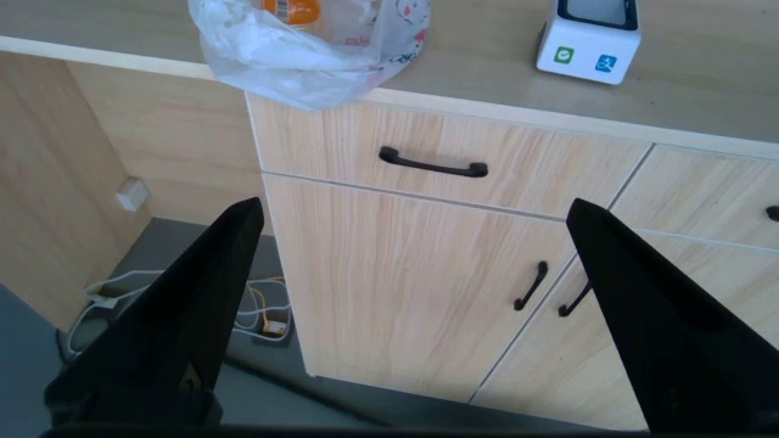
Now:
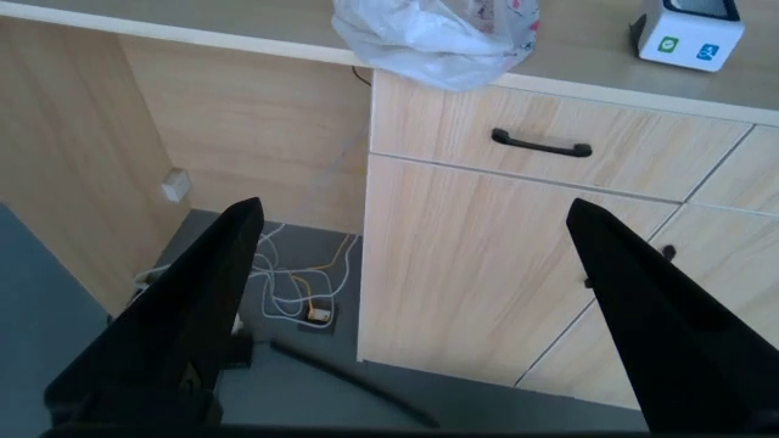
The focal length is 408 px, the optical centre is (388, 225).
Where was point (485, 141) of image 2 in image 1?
[375, 160]
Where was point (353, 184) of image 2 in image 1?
hidden
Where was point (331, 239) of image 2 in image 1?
hidden
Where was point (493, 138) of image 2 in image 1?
[381, 157]
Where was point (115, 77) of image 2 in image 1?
[52, 85]
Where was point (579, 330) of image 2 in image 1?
[520, 350]
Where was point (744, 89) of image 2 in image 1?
[646, 104]
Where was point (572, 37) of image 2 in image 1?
[471, 46]
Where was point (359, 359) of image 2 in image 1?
[311, 374]
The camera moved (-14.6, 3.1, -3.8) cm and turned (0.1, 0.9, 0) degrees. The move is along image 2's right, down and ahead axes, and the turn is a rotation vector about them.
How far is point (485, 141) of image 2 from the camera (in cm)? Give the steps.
In image 1: (375, 160)
Lens distortion: small
Corrected for the turn = (375, 160) rotated by (-0.1, -0.9, 0) degrees = (369, 161)
Parallax in x = 369 - 485 = -116 px
Pixels from centre = 369 - 388 = -19 px
Depth = (focal length * move right - pixels from centre * move ahead) / parallax = (408 * (-14.6) - (-19) * (-3.8)) / (-116) = (-5956.8 - 72.2) / (-116) = -6029 / (-116) = 52.0 cm
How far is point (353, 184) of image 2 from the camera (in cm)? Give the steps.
In image 1: hidden, so can't triangulate
Estimated depth: about 123.5 cm
